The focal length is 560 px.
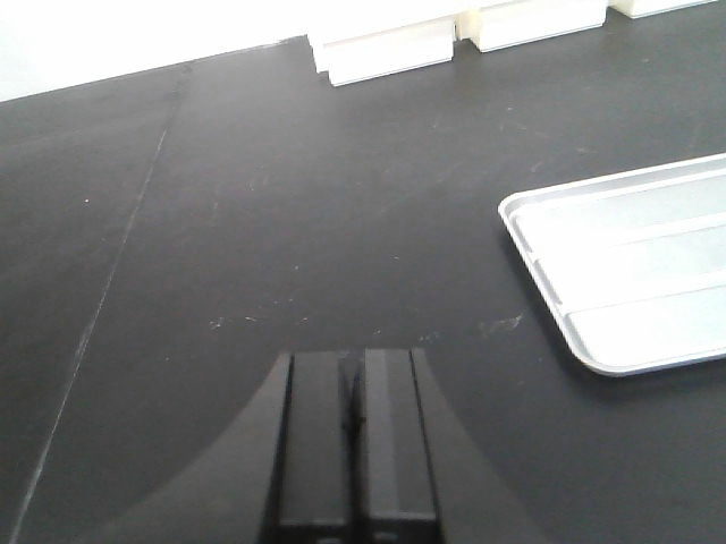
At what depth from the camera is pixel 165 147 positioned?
54.6 centimetres

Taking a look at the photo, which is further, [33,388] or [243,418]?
[33,388]

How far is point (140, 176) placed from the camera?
507mm

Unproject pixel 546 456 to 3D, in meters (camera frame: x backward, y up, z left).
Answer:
(-0.230, -0.085, -0.079)

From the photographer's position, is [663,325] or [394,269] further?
[394,269]

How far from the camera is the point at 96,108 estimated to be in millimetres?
674

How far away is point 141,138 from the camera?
1.891 feet

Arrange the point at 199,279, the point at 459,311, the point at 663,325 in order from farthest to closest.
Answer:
the point at 199,279 → the point at 459,311 → the point at 663,325

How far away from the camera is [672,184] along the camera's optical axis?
346mm

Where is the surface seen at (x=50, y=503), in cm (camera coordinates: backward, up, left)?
(-25.5, -11.6, 13.8)

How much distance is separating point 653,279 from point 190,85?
564mm

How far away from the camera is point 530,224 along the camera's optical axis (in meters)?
0.341

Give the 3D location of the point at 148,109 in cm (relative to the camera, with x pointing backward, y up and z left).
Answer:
(-64.0, 16.0, 23.5)

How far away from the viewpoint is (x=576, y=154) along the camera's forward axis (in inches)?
15.62

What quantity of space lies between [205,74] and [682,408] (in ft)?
2.075

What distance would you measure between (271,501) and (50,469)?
253mm

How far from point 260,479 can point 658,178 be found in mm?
352

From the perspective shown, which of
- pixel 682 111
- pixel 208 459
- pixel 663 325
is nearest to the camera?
pixel 208 459

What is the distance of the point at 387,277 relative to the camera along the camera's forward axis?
13.14 inches

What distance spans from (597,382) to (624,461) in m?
0.039

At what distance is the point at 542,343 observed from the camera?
274mm

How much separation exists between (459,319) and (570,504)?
10.6 cm

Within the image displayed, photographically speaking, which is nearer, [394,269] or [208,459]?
[208,459]
